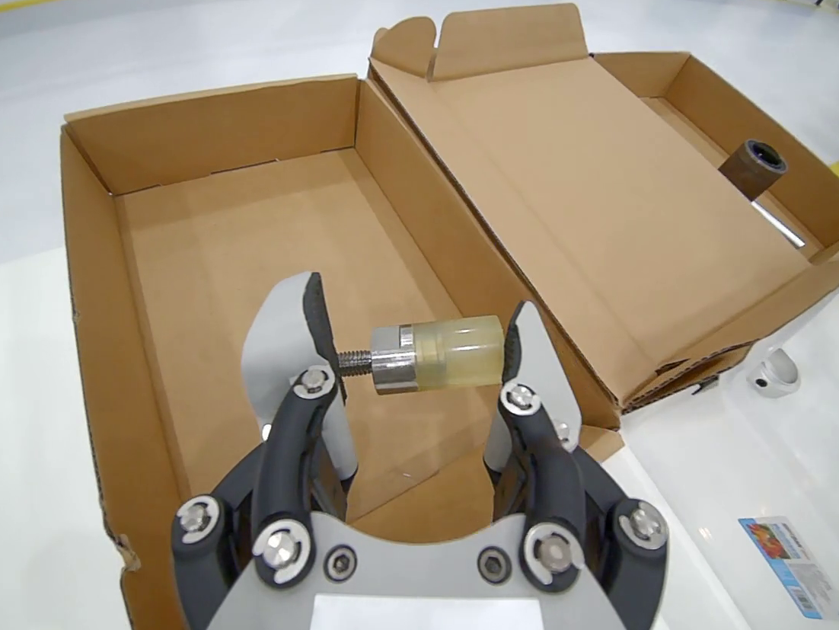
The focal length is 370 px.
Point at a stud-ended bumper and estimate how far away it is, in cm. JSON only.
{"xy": [441, 357], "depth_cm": 13.3}
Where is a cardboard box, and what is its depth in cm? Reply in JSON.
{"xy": [87, 327], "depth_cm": 16.4}
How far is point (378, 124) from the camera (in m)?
0.293
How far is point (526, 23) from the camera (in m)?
0.336
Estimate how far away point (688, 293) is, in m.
0.247
